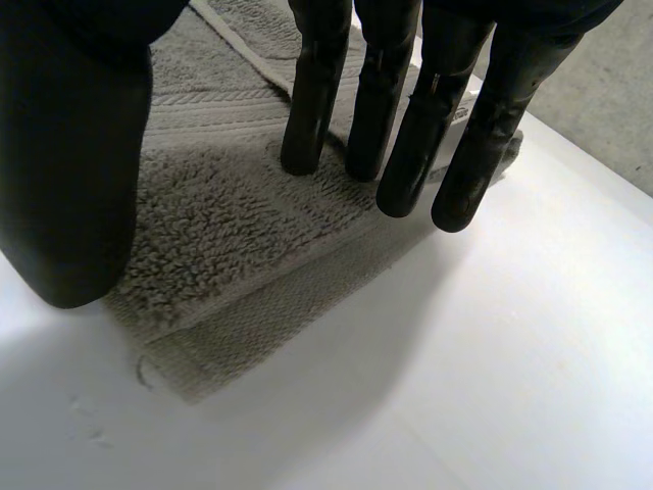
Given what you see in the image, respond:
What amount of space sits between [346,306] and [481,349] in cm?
5.0

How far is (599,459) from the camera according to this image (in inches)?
4.75

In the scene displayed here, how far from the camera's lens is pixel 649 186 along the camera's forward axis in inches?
18.98

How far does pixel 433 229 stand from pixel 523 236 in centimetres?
7.1

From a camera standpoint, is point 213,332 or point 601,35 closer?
point 213,332

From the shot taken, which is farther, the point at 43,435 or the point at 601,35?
the point at 601,35

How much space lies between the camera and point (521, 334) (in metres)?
0.149

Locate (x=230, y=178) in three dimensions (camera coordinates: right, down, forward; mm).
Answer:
(-31, -21, 134)

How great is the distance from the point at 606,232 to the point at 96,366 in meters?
0.318

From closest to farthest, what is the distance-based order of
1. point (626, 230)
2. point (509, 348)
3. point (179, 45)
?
point (509, 348), point (179, 45), point (626, 230)

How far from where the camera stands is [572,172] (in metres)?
0.382

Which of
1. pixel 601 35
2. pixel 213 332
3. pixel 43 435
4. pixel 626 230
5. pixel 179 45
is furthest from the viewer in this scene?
pixel 601 35

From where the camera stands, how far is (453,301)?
145 millimetres

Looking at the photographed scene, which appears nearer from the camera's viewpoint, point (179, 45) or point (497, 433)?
point (497, 433)

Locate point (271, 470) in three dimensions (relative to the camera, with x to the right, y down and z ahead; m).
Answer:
(-0.010, 0.045, 0.080)

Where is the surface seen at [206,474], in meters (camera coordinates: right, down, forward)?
(-0.022, 0.043, 0.074)

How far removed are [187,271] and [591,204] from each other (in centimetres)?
33.3

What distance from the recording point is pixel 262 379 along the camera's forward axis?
93mm

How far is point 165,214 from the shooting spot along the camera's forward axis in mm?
111

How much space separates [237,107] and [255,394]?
0.411 ft

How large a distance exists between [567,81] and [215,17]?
18.51 inches

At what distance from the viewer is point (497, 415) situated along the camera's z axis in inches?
4.56

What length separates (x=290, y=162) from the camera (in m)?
0.150
